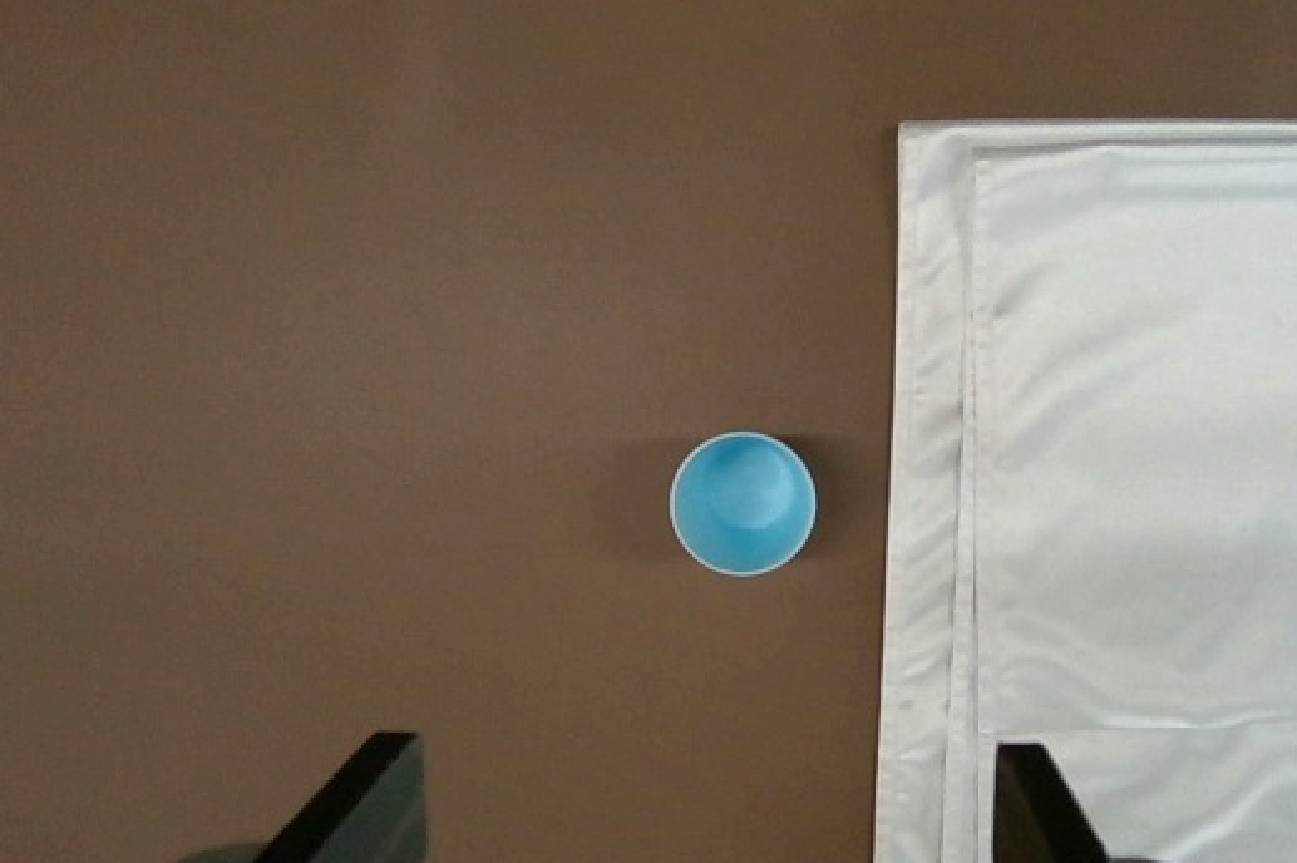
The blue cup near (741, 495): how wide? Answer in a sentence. To grasp the blue cup near (741, 495), the gripper must open about 8.4 cm.
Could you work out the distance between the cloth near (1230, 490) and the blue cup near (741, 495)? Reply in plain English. Straight-line distance, the cloth near (1230, 490) to the blue cup near (741, 495): 29.7 cm.
